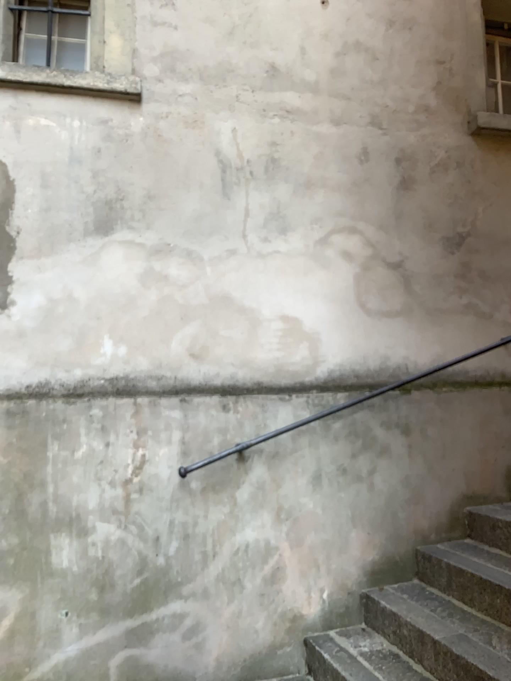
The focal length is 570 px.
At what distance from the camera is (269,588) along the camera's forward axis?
2.65 meters

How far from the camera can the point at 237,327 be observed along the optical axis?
9.66 ft

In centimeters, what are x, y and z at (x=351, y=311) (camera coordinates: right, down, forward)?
(52, -15, 312)

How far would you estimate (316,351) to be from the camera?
300 cm

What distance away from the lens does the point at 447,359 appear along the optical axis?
3.15 meters

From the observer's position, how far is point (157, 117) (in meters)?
3.03

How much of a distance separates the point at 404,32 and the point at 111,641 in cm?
360

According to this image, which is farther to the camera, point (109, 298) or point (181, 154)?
point (181, 154)

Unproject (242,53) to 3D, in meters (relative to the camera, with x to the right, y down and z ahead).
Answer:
(-0.08, -1.58, 3.17)

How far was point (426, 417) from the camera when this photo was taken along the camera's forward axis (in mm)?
3006

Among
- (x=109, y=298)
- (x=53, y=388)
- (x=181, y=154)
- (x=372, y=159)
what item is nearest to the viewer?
(x=53, y=388)

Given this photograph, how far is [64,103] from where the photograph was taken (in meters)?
2.90

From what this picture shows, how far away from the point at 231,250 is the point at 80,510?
1.48 meters

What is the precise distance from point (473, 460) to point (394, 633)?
1010mm

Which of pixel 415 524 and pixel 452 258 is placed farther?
pixel 452 258

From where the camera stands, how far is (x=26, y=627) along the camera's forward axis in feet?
7.85

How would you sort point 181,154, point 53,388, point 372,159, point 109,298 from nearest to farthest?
1. point 53,388
2. point 109,298
3. point 181,154
4. point 372,159

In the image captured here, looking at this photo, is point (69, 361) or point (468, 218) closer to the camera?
point (69, 361)

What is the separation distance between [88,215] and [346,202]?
141 cm

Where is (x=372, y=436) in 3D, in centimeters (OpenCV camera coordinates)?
(59, 50, 292)

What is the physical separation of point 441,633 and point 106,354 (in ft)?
6.09

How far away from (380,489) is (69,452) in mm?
1516

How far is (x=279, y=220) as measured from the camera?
312 centimetres
